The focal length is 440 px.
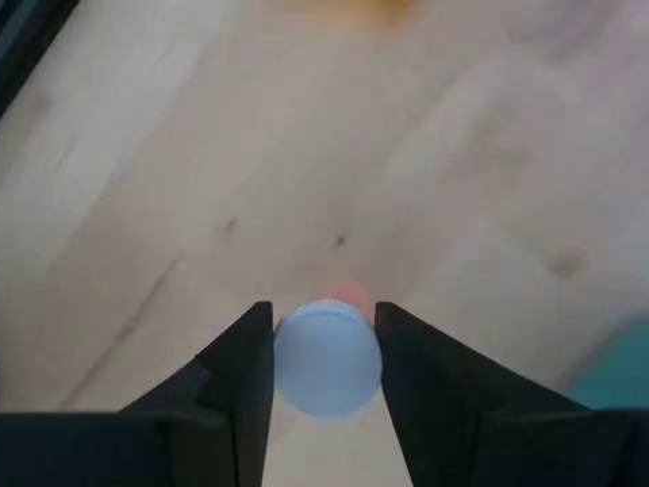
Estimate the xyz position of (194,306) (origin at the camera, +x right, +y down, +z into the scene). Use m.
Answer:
(-0.063, 0.030, 0.206)

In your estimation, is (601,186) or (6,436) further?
(601,186)

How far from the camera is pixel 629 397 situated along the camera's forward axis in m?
0.197

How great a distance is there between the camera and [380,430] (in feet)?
0.676

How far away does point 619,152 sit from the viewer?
191mm

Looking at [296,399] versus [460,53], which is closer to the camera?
[296,399]

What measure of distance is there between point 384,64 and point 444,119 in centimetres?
3.5

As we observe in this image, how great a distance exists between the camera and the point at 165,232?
20.4 centimetres

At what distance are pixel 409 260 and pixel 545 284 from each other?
59 millimetres

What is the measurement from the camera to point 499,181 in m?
0.194

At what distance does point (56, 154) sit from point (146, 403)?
191 mm

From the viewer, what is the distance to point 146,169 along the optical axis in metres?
0.202

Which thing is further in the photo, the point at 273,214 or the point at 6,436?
the point at 273,214

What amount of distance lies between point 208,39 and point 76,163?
0.285 feet

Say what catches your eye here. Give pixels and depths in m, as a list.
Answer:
- white cap (327, 359): 0.098 m

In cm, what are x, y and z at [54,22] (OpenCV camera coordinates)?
(-12.6, -10.3, 19.3)

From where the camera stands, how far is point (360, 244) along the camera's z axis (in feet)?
0.654

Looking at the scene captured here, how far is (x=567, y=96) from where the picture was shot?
19.0cm
